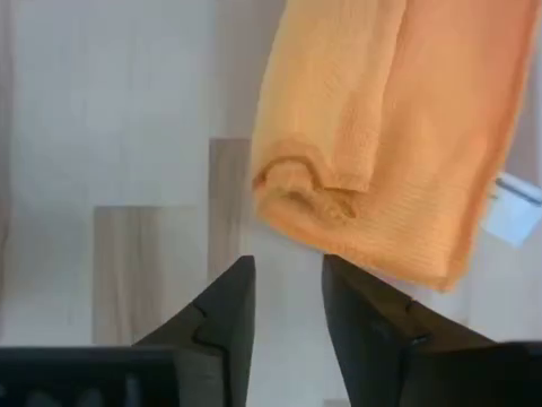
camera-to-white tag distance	5.6 inches.
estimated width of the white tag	0.8 inches.
